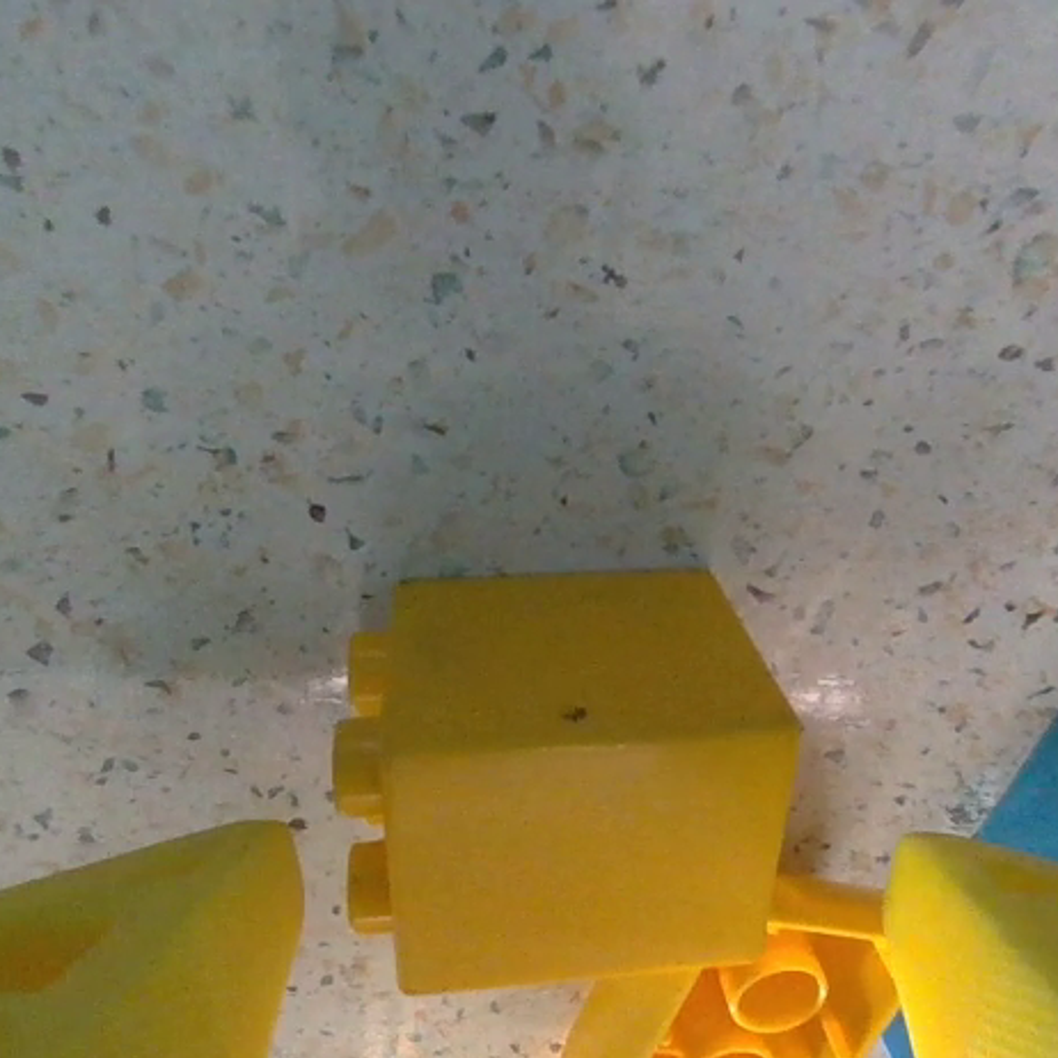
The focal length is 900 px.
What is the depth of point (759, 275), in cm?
9.4
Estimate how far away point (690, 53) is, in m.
0.08
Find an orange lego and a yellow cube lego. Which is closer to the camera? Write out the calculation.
Orange lego: at (763, 1020), depth ≈ 11.6 cm
Yellow cube lego: at (569, 779), depth ≈ 8.0 cm
Compare the depths: 8.0 < 11.6
Closer: yellow cube lego
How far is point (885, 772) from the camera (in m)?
0.13
